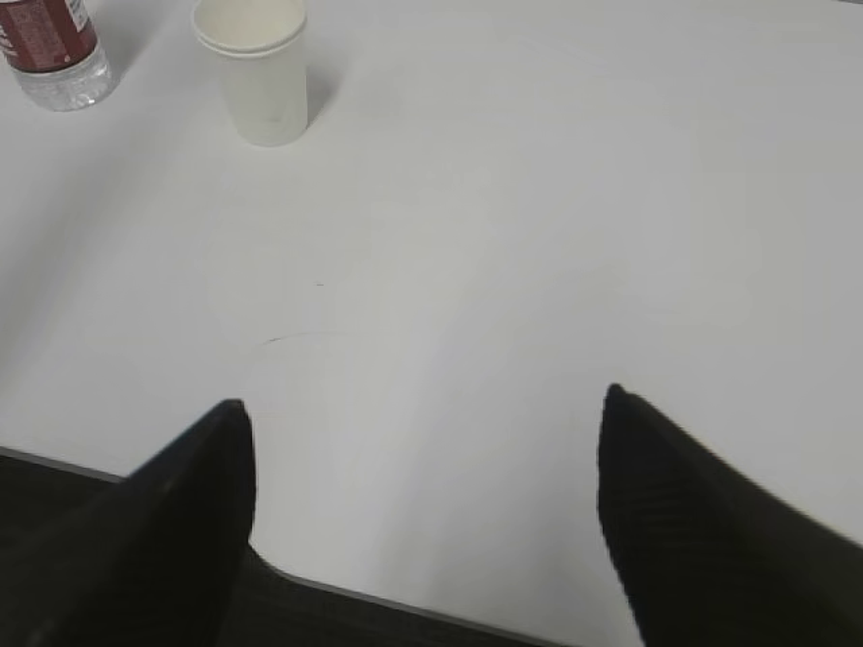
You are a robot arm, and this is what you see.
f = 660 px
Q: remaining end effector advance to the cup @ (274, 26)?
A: Approx. 0.396 metres.
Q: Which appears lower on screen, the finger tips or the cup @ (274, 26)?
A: The finger tips.
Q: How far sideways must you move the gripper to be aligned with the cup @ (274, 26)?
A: 0.097 metres to the left.
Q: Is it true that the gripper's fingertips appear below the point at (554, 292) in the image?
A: Yes.
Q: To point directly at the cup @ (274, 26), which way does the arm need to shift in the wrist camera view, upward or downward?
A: Up.
